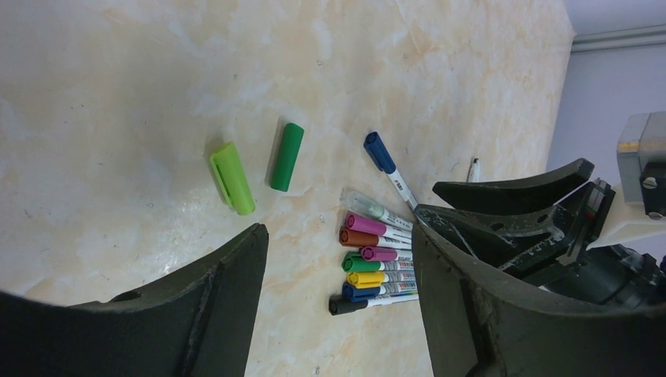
Let me know the depth of the pen cap @ column 225, row 160. Give it in centimetres.

Around 17.9 centimeters.

Is the pen cap @ column 225, row 160 sitting left or right of the fingertips?

Left.

